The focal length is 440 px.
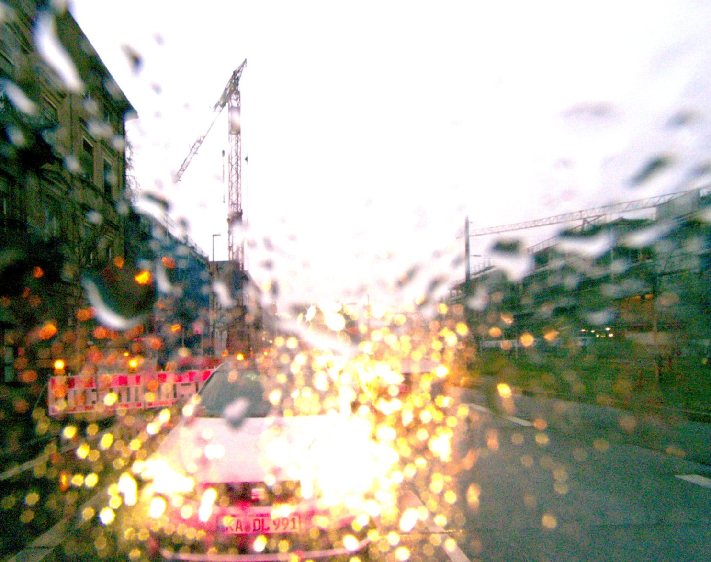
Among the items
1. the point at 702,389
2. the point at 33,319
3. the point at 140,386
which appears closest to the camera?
the point at 140,386

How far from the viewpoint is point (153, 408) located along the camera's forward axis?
10086 mm

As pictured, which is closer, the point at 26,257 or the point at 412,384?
the point at 412,384

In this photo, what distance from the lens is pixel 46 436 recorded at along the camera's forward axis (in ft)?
26.8

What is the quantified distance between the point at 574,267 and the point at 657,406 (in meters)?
73.0

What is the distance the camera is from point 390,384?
406 inches

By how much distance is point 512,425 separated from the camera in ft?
28.6

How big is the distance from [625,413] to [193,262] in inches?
1153

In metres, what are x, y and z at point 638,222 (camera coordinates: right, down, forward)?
(39.93, -7.48, 72.14)

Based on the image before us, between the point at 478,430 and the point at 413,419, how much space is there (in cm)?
203

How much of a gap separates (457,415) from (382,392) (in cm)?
177

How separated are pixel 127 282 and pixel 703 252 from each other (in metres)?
62.2

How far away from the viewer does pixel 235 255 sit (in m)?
38.0

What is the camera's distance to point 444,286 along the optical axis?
111ft

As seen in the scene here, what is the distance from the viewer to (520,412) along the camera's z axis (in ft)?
33.5

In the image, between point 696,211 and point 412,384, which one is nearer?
point 412,384

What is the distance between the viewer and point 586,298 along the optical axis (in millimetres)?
77428

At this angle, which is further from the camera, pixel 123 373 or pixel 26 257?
pixel 123 373

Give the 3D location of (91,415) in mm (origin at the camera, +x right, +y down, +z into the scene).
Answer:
(-6398, 3181, 9319)

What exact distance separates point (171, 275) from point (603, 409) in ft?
77.0

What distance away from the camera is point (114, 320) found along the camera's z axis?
21238 mm

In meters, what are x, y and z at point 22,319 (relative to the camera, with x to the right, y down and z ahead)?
(-11.88, 1.29, 13.93)

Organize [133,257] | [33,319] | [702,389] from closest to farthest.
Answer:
[33,319] < [702,389] < [133,257]
